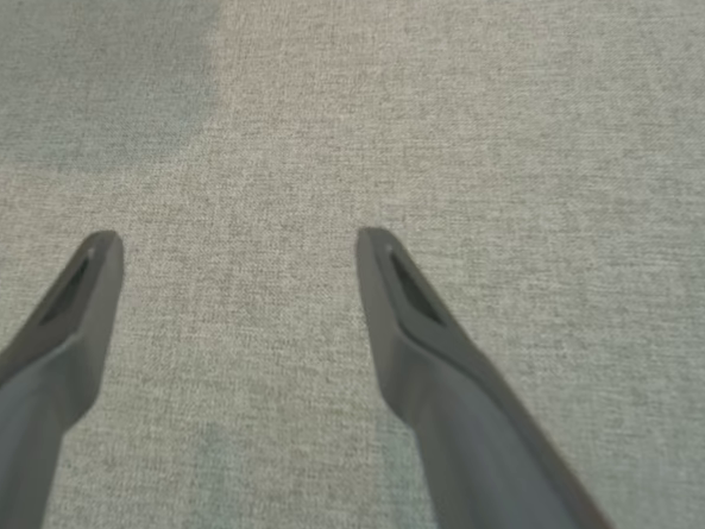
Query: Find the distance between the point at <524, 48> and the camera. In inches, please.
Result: 8.5
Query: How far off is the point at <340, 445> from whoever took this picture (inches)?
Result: 6.1
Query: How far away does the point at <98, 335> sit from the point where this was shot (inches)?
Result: 3.3
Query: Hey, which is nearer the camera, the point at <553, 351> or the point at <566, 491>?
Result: point at <566, 491>
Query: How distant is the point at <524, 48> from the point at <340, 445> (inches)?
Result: 5.9
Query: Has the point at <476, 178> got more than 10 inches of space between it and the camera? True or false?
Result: false
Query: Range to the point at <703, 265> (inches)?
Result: 6.9
